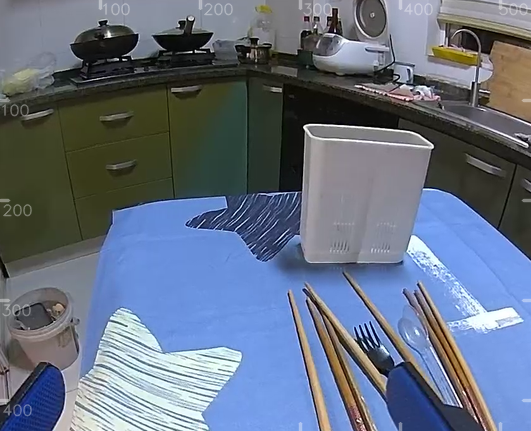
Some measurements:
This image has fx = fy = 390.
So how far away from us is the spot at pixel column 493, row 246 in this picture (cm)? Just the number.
53.7
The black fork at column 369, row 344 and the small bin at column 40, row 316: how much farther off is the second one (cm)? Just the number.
76.0
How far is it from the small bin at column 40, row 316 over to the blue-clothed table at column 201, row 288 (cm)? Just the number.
100.0
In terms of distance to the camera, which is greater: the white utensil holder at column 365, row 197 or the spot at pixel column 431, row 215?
spot at pixel column 431, row 215
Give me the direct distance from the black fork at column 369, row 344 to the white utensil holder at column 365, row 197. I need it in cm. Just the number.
16.5
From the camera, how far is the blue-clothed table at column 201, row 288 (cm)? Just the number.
42.6
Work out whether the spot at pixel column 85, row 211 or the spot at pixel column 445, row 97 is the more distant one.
spot at pixel column 85, row 211
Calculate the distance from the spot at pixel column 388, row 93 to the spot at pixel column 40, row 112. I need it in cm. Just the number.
130.3
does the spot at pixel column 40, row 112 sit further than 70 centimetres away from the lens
yes
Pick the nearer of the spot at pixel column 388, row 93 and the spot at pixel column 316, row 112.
spot at pixel column 388, row 93
